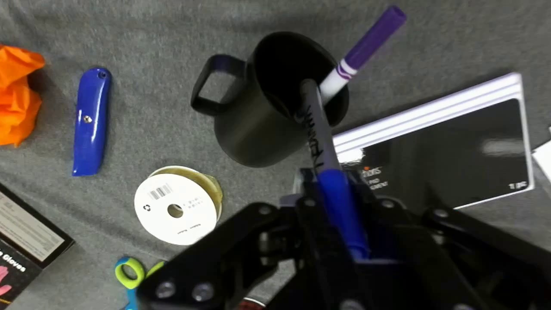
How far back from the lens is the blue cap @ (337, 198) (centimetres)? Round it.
14cm.
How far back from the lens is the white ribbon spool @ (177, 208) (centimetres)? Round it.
39cm.
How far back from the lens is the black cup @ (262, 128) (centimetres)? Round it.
22cm.
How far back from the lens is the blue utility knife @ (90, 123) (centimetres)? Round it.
35cm.
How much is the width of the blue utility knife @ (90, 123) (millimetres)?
33mm.
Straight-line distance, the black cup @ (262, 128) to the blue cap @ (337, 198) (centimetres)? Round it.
9cm.
